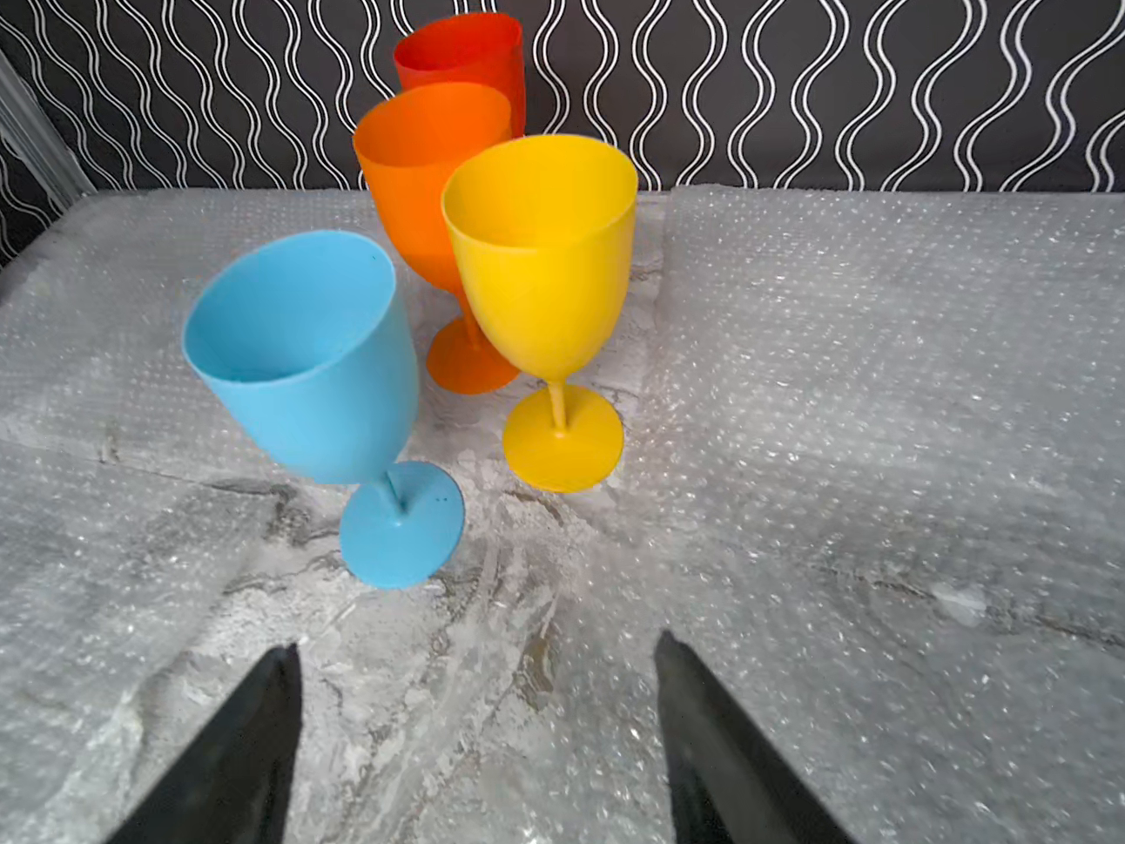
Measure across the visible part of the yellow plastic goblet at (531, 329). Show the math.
Real size ≈ 18.5 cm
Opposite edges: (523, 480), (543, 135)
Size in the image = √((543 - 523)² + (480 - 135)²) = 346 px
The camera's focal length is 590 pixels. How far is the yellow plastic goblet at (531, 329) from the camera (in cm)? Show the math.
Depth = focal length × real size / size in the image = 590 × 18.5 / 346 = 31.5 cm
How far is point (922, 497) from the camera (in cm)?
31.0
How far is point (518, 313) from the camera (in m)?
0.25
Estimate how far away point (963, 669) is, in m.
0.26
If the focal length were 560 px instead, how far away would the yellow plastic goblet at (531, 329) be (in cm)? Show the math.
Depth = focal length × real size / size in the image = 560 × 18.5 / 346 = 29.9 cm
